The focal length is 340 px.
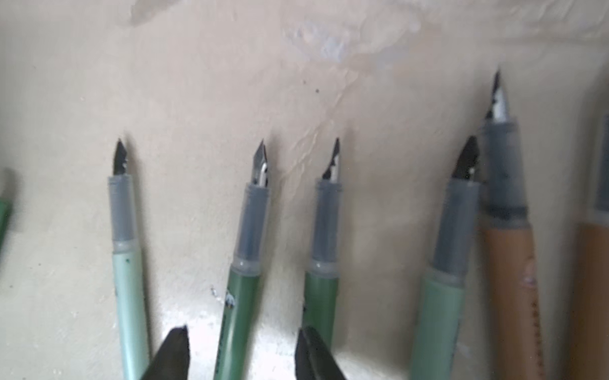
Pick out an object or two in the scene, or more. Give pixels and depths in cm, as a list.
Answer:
- bare-nibbed green pen [235,304]: 13.0 cm

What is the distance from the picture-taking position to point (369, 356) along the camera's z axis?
131 millimetres

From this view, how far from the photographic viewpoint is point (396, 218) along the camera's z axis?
12.7cm

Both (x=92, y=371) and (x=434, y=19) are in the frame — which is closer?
(x=434, y=19)

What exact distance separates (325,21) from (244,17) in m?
0.03

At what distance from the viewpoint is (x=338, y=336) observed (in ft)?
0.43

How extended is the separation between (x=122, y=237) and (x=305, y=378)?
0.09 meters

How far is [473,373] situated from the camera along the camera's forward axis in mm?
127

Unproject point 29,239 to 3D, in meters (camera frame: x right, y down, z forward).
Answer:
(-0.137, 0.024, 0.151)

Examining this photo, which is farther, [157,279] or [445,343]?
[157,279]

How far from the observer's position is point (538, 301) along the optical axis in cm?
12.4

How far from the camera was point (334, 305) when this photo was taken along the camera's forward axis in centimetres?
12.4

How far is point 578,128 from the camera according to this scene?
0.390 feet

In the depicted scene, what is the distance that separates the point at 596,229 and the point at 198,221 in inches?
5.01

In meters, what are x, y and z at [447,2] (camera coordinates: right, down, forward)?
(0.047, -0.060, 0.121)

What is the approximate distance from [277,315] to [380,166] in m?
0.07

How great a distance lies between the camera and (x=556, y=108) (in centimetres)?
11.9

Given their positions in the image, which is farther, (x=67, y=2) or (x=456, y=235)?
(x=67, y=2)
